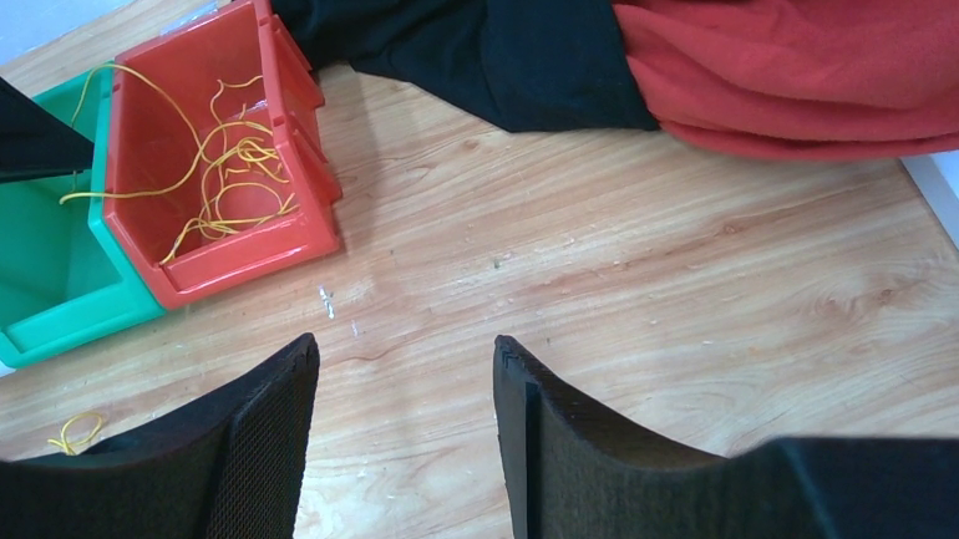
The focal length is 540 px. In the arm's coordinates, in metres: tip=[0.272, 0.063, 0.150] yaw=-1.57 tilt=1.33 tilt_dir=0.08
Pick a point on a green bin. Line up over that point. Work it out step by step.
Green bin: at (42, 284)
Where the gripper would land: (502, 436)
Offset right in the picture ≈ -0.323 m
Offset up in the picture ≈ 0.116 m
Picture right, in the arm's axes = (cos(yaw), sin(yaw)) = (cos(-1.57), sin(-1.57)) = (0.001, -1.000)
Picture up, in the arm's axes = (-sin(yaw), cos(yaw)) = (1.000, 0.001)
Move = offset right * picture right + offset up * picture up = -0.323 * (0.001, -1.000) + 0.116 * (1.000, 0.001) = (0.116, 0.323) m
New position = tip + move = (0.272, 0.063) + (0.116, 0.323) = (0.388, 0.386) m
Length of the move = sqrt(0.116^2 + 0.323^2) = 0.343 m
Lined up already (within 0.02 m)? 0.343 >= 0.02, so no
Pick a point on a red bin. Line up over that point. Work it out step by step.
Red bin: at (233, 46)
Where the gripper would land: (502, 436)
Offset right in the picture ≈ -0.162 m
Offset up in the picture ≈ 0.260 m
Picture right, in the arm's axes = (cos(yaw), sin(yaw)) = (cos(-1.57), sin(-1.57)) = (0.001, -1.000)
Picture up, in the arm's axes = (-sin(yaw), cos(yaw)) = (1.000, 0.001)
Move = offset right * picture right + offset up * picture up = -0.162 * (0.001, -1.000) + 0.260 * (1.000, 0.001) = (0.260, 0.162) m
New position = tip + move = (0.272, 0.063) + (0.260, 0.162) = (0.532, 0.225) m
Length of the move = sqrt(0.260^2 + 0.162^2) = 0.306 m
Lined up already (within 0.02 m)? 0.306 >= 0.02, so no
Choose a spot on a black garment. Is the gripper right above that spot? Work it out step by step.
Black garment: at (508, 47)
Where the gripper would land: (502, 436)
Offset right in the picture ≈ 0.026 m
Offset up in the picture ≈ 0.202 m
Picture right, in the arm's axes = (cos(yaw), sin(yaw)) = (cos(-1.57), sin(-1.57)) = (0.001, -1.000)
Picture up, in the arm's axes = (-sin(yaw), cos(yaw)) = (1.000, 0.001)
Move = offset right * picture right + offset up * picture up = 0.026 * (0.001, -1.000) + 0.202 * (1.000, 0.001) = (0.202, -0.026) m
New position = tip + move = (0.272, 0.063) + (0.202, -0.026) = (0.474, 0.037) m
Length of the move = sqrt(0.202^2 + (-0.026)^2) = 0.204 m
Lined up (within 0.02 m)? 0.204 >= 0.02, so no
